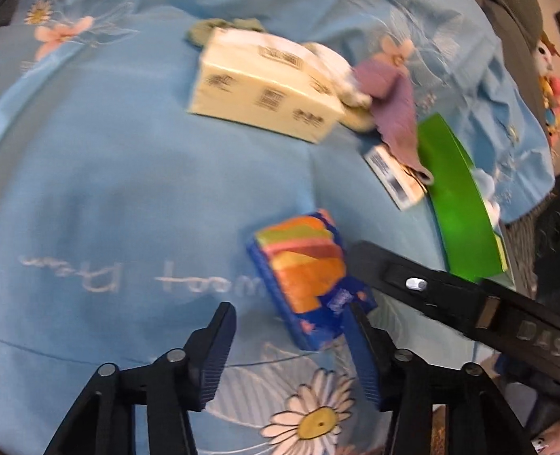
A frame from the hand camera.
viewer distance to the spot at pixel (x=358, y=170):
25 centimeters
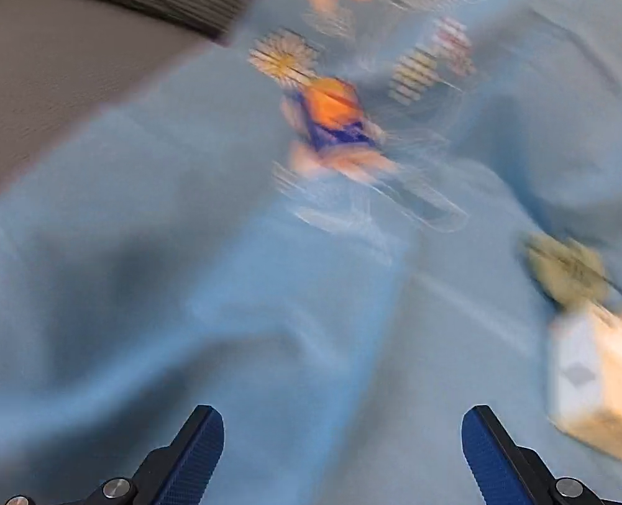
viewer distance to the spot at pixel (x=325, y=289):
22 centimeters
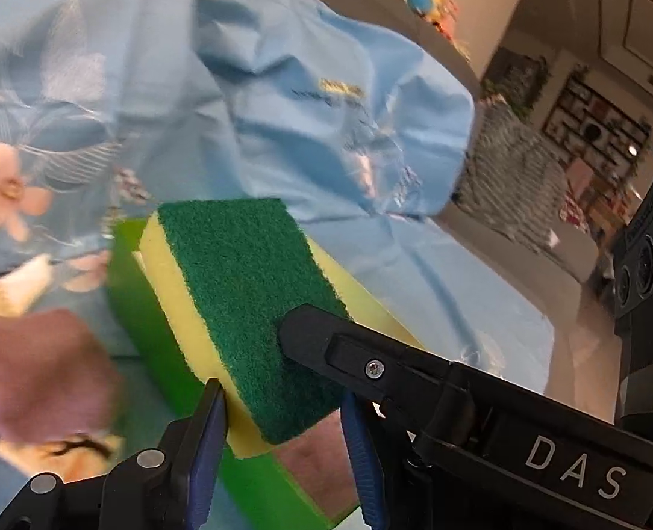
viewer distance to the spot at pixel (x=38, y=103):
22 centimeters
